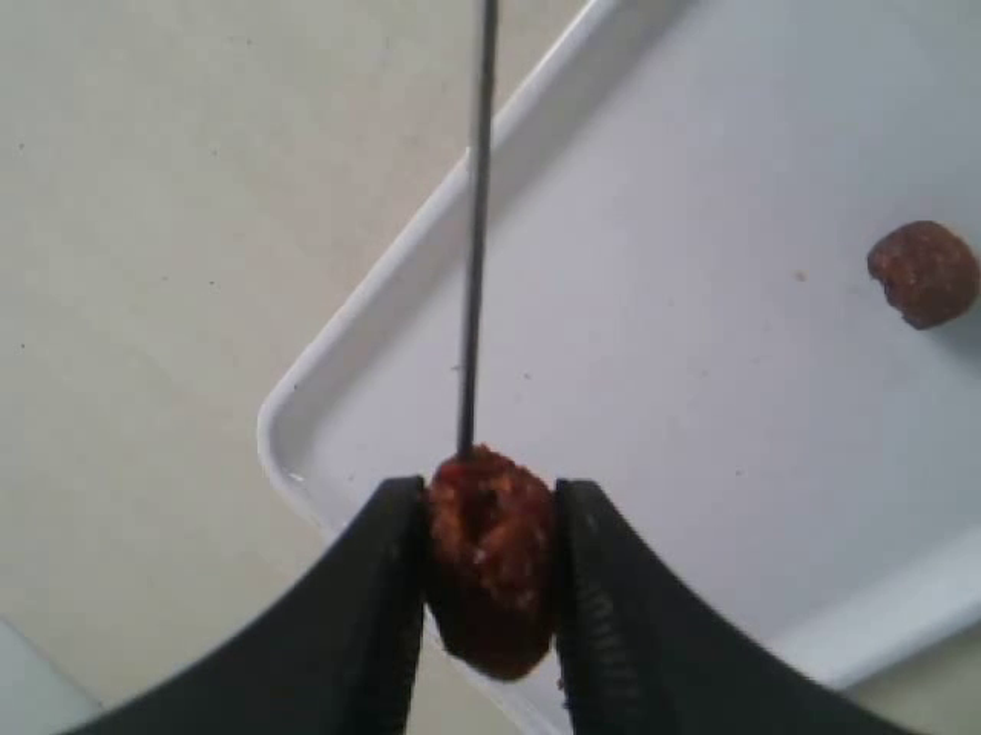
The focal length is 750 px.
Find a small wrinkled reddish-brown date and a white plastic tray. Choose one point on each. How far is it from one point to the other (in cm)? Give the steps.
Small wrinkled reddish-brown date: pixel (492, 513), depth ≈ 10.7 cm
White plastic tray: pixel (696, 351), depth ≈ 22.2 cm
Gap in the image plane ≈ 6.4 cm
Depth gap = 22.2 − 10.7 = 11.5 cm
Total distance = √(gap in the image plane² + depth gap²) = √(6.4² + 11.5²) = 13.2 cm
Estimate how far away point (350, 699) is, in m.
0.063
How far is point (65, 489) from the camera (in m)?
0.341
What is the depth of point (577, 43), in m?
0.199
